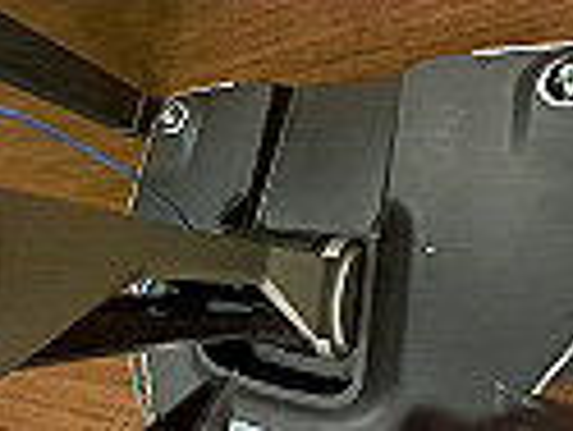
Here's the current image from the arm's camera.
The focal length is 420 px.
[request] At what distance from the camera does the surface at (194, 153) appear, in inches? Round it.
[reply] 25 in
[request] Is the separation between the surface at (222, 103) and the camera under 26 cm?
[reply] No
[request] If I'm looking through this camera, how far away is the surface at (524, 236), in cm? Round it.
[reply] 39 cm
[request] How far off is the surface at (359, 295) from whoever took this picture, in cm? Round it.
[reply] 40 cm
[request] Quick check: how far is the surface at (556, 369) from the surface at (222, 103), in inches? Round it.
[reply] 21 in
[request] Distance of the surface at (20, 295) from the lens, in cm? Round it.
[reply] 17 cm
